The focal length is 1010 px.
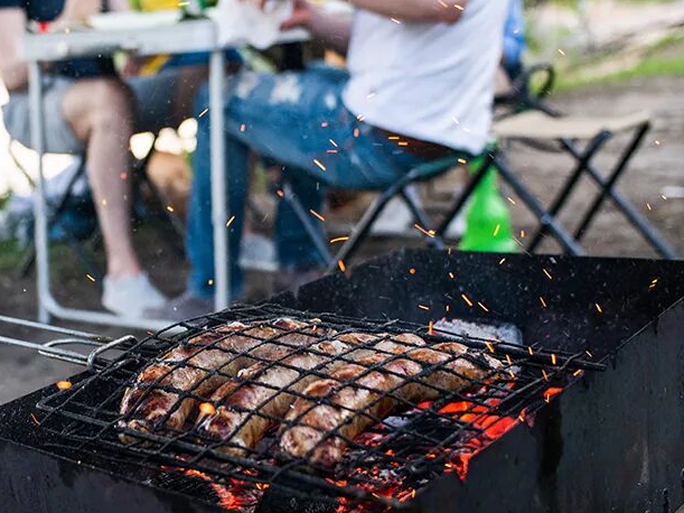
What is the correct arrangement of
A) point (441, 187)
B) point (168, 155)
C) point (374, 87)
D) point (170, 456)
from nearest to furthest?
point (170, 456), point (374, 87), point (168, 155), point (441, 187)

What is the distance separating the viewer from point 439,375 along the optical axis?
4.97 feet

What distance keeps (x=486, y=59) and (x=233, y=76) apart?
1168mm

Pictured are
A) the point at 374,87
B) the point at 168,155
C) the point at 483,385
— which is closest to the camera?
the point at 483,385

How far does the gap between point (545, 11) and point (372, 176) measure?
2660 cm

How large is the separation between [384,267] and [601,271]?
1.44ft

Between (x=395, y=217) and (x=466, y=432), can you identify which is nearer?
(x=466, y=432)

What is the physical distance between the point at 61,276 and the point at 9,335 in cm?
75

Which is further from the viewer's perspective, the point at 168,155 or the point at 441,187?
the point at 441,187

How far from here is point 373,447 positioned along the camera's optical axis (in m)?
1.34

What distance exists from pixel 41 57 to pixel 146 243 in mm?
1955

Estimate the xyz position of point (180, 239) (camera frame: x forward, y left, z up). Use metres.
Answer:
(5.73, 0.92, 0.10)

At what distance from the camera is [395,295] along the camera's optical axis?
7.35 feet

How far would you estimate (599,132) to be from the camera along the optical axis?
4301 mm

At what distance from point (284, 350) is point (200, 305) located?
2867 mm

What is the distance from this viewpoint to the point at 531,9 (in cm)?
2433

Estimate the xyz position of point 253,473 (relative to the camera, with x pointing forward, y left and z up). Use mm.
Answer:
(1293, 114, -277)

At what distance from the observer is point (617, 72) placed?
1451 cm

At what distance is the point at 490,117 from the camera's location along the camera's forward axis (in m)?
3.95

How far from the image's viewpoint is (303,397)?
1358 millimetres

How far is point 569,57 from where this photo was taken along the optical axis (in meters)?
21.1

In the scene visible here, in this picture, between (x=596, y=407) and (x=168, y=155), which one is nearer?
(x=596, y=407)

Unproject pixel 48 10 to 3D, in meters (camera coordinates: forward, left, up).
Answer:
(4.84, 1.44, 1.21)
